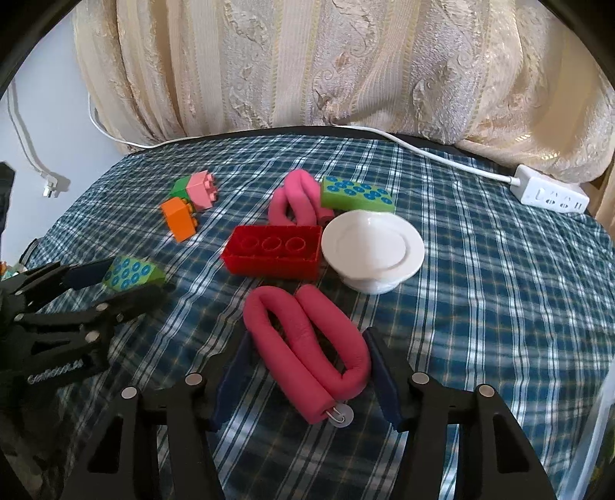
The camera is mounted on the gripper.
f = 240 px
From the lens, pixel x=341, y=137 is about 32.3 cm away.
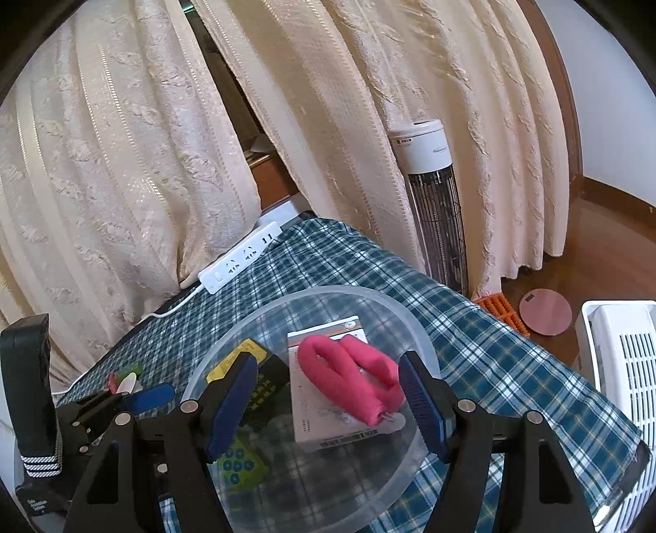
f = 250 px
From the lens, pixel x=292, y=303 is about 26.1 cm away.
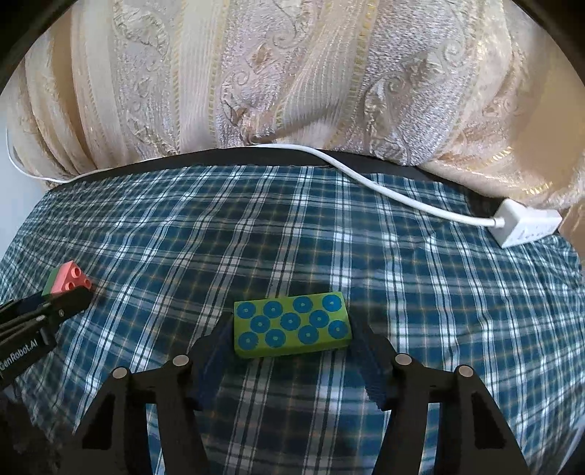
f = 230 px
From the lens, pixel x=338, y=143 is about 23.4 cm away.
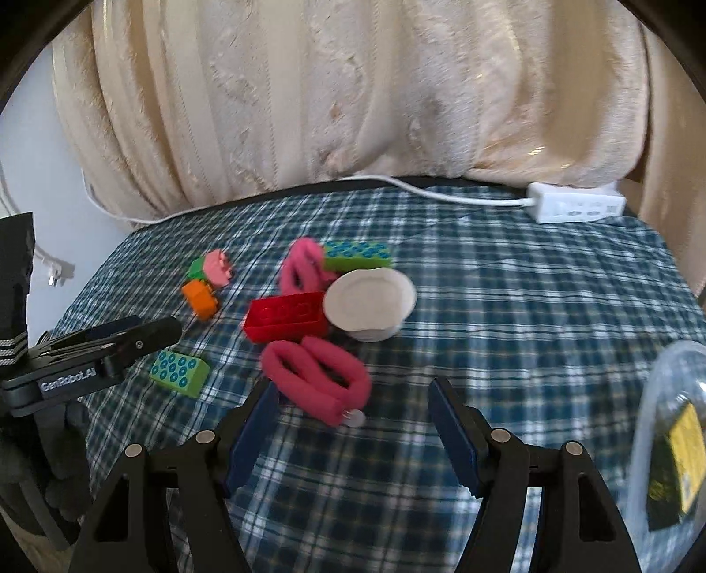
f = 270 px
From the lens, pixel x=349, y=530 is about 11.1 cm away.
